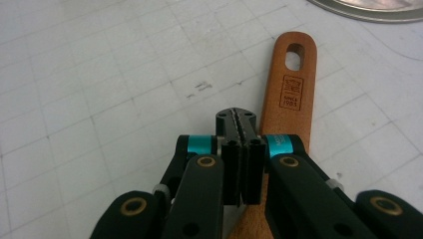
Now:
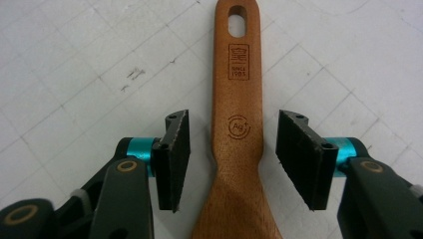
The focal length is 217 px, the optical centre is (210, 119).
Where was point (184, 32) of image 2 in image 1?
[255, 60]
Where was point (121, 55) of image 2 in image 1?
[194, 67]
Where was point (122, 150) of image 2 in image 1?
[182, 147]
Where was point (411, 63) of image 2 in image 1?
out of view
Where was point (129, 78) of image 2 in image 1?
[196, 88]
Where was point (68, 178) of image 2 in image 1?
[118, 164]
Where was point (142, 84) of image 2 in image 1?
[206, 96]
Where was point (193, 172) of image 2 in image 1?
hidden
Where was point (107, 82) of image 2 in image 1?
[176, 87]
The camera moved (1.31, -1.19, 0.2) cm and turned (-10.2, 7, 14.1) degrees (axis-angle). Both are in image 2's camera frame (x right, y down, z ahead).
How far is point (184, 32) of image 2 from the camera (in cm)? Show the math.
In image 1: (255, 60)
Lens distortion: small
Corrected for the turn = (255, 60) rotated by (10.2, -7, -14.1) degrees = (209, 11)
Parallax in x = 209 - 184 = 25 px
Pixels from centre = 209 - 210 = -1 px
Depth = (focal length · move right - pixels from centre · move ahead) / parallax = (217 · 1.31 - (-1) · 0.2) / 25 = (284.27 - (-0.2)) / 25 = 284.47 / 25 = 11.4 cm
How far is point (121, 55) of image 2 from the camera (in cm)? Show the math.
In image 1: (194, 67)
Lens distortion: small
Corrected for the turn = (194, 67) rotated by (10.2, -7, -14.1) degrees = (147, 32)
Parallax in x = 147 - 121 = 26 px
Pixels from centre = 147 - 210 = -63 px
Depth = (focal length · move right - pixels from centre · move ahead) / parallax = (217 · 1.31 - (-63) · 0.2) / 26 = (284.27 - (-12.6)) / 26 = 296.87 / 26 = 11.4 cm
